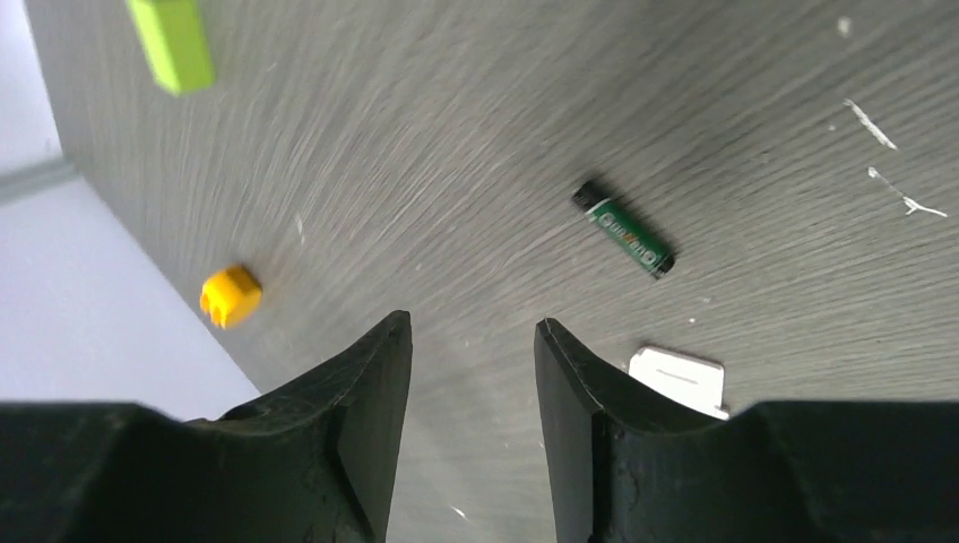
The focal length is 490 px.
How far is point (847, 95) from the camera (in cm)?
12.1
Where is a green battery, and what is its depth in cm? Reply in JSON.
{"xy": [607, 215], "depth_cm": 17.3}
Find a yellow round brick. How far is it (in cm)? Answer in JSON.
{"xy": [231, 293], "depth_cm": 42.8}
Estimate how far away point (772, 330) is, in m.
0.166
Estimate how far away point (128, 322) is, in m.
0.697
